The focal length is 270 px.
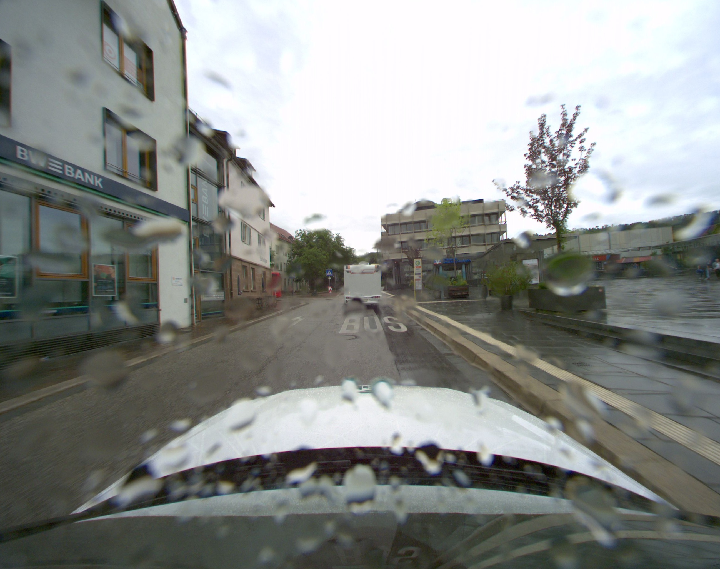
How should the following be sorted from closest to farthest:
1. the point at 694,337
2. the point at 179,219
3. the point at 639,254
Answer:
the point at 694,337
the point at 179,219
the point at 639,254

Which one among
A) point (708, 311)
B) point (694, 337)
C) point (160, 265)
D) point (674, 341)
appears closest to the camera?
point (694, 337)

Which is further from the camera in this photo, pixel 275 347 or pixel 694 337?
pixel 275 347

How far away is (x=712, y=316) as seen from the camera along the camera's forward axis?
20.3 ft

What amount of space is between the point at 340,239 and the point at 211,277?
55.9 m

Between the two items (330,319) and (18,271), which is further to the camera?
(330,319)

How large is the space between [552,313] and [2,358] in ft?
44.8

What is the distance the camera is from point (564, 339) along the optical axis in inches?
231

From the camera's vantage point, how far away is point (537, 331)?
22.3 ft

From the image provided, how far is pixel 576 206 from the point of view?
913cm

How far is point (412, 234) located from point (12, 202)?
4830cm

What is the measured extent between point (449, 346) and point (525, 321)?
3.21 metres

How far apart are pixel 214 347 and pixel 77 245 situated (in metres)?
4.69

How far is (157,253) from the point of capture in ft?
30.0

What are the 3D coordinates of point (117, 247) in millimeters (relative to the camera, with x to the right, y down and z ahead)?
(-7616, -1071, 8282)

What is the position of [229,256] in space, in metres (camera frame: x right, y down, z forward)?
(-7.29, -1.38, 14.44)

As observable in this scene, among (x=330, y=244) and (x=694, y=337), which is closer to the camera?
(x=694, y=337)

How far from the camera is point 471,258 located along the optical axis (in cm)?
4435

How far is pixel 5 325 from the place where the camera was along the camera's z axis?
5.50m

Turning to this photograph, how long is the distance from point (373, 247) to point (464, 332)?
27841mm

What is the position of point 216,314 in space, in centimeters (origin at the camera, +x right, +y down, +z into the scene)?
(-782, 165, 1414)

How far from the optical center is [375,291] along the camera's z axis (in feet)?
51.9

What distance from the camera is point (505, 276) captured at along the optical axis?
997cm
